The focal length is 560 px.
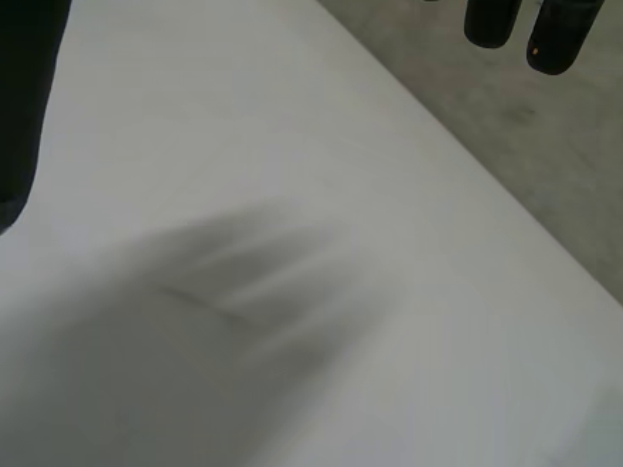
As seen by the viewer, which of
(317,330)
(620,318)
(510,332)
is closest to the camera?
(317,330)

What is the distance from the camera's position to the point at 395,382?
0.28m

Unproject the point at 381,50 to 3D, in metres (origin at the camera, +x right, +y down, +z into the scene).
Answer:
(0.088, -0.233, 0.696)

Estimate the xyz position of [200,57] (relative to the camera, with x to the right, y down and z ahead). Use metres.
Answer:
(-0.077, -0.123, 0.384)

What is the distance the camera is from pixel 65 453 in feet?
0.54

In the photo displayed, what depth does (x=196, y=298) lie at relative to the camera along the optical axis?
23.5 centimetres

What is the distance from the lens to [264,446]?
0.21 meters

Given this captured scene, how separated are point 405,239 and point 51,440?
26.9cm

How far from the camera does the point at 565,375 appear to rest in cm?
39.9

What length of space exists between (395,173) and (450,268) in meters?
0.10

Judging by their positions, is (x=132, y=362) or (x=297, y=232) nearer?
(x=132, y=362)

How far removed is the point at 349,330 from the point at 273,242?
0.195ft

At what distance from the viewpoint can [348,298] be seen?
0.30 m

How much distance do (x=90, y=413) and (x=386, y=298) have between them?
18.5 cm

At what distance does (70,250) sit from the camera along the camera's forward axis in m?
0.21

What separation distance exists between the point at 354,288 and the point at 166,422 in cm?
14.2

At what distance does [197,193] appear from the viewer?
0.28 metres

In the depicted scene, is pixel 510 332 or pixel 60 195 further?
pixel 510 332

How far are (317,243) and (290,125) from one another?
0.382 ft

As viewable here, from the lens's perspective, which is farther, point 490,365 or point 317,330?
point 490,365

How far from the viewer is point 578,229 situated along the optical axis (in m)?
0.62

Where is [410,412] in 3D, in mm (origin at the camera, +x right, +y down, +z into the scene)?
(47, 84, 269)

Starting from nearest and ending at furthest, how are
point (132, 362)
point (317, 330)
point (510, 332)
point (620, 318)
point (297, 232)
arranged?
point (132, 362) → point (317, 330) → point (297, 232) → point (510, 332) → point (620, 318)
